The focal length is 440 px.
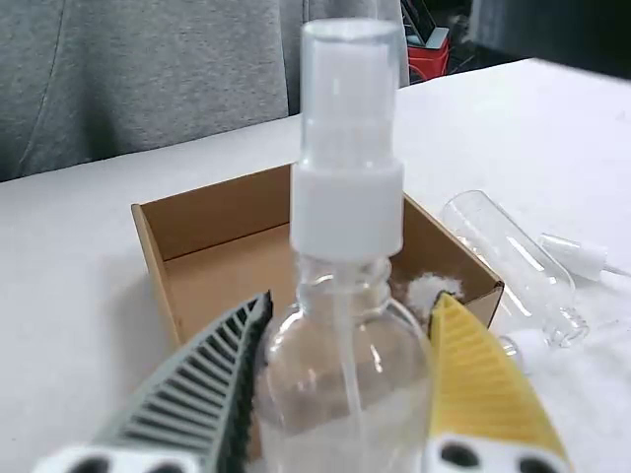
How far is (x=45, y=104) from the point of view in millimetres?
386

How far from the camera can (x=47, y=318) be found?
29.7 cm

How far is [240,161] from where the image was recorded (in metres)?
0.44

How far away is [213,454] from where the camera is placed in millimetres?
75

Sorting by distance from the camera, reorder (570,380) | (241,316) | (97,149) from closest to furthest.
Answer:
(241,316)
(570,380)
(97,149)

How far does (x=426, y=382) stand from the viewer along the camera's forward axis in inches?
4.04

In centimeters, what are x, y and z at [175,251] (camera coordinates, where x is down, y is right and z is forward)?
(1.0, -10.5, 32.8)

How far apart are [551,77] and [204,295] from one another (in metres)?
0.51

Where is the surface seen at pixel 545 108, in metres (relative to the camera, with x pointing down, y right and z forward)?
(-0.141, 0.248, 0.486)

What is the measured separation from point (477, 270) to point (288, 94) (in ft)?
1.10

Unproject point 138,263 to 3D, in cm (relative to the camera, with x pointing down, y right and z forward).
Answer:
(1.9, -13.4, 33.4)

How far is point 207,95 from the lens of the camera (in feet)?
1.41

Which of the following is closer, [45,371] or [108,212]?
[45,371]

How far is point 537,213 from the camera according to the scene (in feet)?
1.12

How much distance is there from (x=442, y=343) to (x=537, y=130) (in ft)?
1.37

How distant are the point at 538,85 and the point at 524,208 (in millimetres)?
273

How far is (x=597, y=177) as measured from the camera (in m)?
0.37

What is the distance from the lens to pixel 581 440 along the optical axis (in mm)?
205

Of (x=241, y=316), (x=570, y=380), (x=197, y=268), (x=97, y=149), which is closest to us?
(x=241, y=316)

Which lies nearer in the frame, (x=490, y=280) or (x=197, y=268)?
(x=490, y=280)

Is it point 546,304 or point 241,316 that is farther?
point 546,304

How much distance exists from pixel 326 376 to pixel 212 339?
0.091ft

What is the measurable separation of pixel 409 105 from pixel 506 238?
258mm
